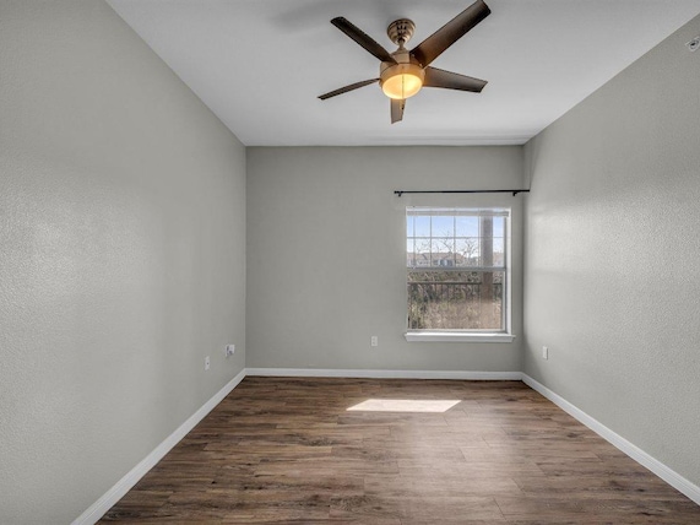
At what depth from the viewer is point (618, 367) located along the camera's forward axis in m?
2.73

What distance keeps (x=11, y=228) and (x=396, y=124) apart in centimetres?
307

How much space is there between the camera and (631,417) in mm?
2592

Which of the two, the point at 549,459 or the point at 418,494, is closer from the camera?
the point at 418,494

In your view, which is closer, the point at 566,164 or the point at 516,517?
the point at 516,517

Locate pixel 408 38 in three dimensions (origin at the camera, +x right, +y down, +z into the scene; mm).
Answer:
(333, -1267, 2135)

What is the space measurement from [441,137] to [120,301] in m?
3.36

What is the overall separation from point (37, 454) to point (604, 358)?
3.50 metres

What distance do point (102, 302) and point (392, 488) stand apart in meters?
1.91

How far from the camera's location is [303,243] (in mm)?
4322

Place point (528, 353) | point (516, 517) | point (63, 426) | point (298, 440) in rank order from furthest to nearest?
point (528, 353)
point (298, 440)
point (516, 517)
point (63, 426)

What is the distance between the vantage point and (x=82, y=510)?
1.81 meters

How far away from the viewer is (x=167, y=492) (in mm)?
2153

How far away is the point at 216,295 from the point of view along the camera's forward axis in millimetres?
3505

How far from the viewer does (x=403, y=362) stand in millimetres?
4292

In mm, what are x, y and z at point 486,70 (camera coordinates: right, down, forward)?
(958, -1351, 2658)

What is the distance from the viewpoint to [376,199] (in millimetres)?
4299

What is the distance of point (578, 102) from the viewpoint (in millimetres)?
3192

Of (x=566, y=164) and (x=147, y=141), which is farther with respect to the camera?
(x=566, y=164)

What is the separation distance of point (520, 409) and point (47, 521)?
11.0ft

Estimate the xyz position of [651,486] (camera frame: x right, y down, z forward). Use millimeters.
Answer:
(1798, 1335, 2255)

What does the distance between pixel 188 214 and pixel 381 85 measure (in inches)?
69.4

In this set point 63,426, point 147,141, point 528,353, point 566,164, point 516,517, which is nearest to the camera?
point 63,426
